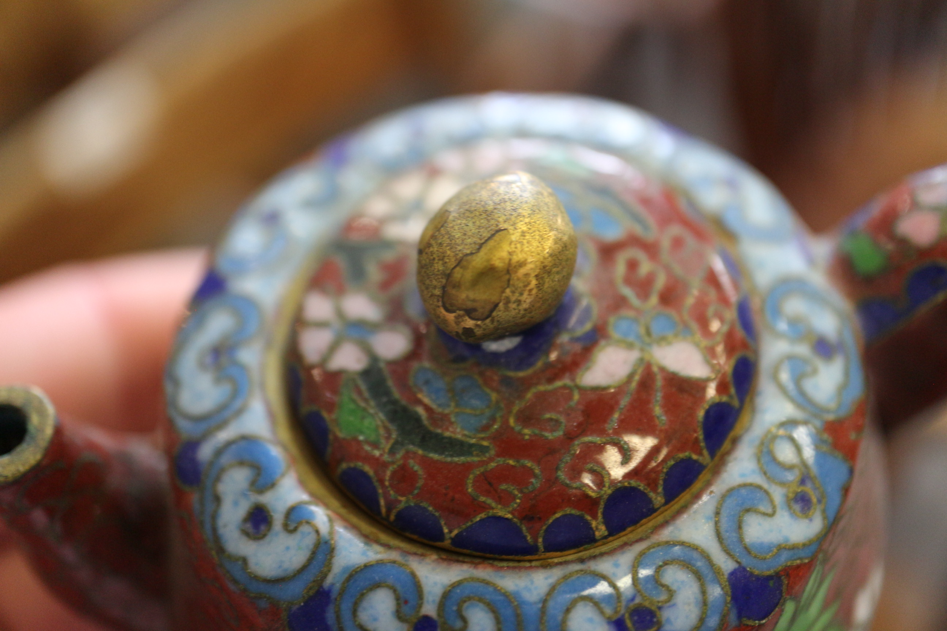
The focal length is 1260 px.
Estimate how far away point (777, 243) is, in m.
0.119
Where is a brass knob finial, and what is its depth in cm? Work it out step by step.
Position in the image: (495, 258)
Edge pixels: (442, 328), (548, 188)
Size in pixels = √((548 − 442)² + (328 − 188)²) = 176 px
Physical size ≈ 1.4 cm
Distance = focal length × physical size ÷ size in pixels = 1260 × 1.4 ÷ 176 = 10.0 cm
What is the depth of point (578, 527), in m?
0.103
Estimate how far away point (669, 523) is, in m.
0.103
